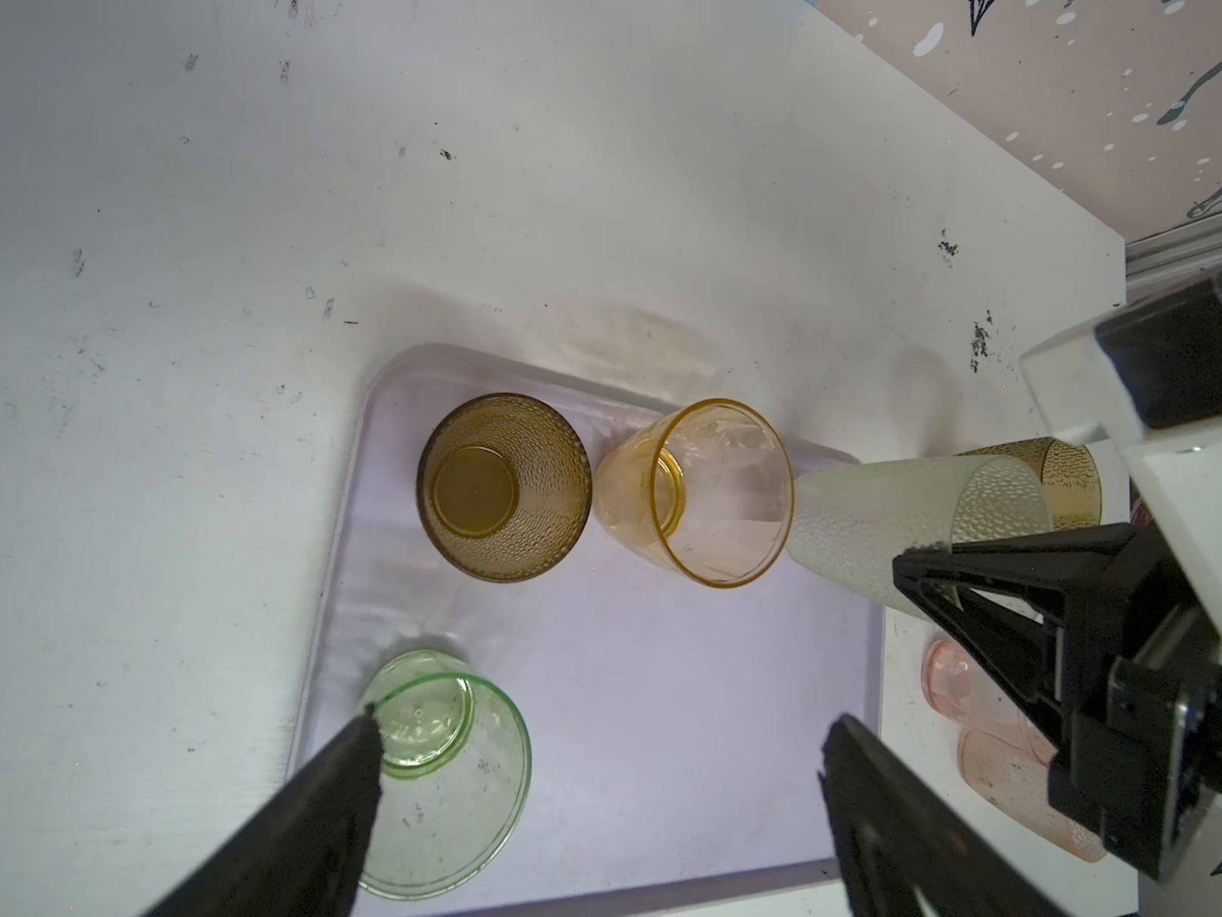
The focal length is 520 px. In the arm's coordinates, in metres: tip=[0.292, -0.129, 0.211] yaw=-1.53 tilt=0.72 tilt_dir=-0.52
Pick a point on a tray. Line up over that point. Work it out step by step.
Tray: at (681, 689)
Spot straight below the gripper: (434, 599)
Offset right in the picture ≈ 0.152 m
Offset up in the picture ≈ -0.061 m
Picture right, in the arm's axes = (cos(yaw), sin(yaw)) = (cos(-1.53), sin(-1.53)) = (0.041, -0.999)
Picture up, in the arm's axes = (-sin(yaw), cos(yaw)) = (0.999, 0.041)
Move = offset right × picture right + offset up × picture up = 0.152 × (0.041, -0.999) + (-0.061) × (0.999, 0.041) = (-0.055, -0.154) m
Target = tip + move = (0.292, -0.129) + (-0.055, -0.154) = (0.237, -0.283) m
Distance to move = √((-0.055)² + (-0.154)²) = 0.164 m
Lined up to begin with (within 0.02 m)? 0.164 ≥ 0.02, so no
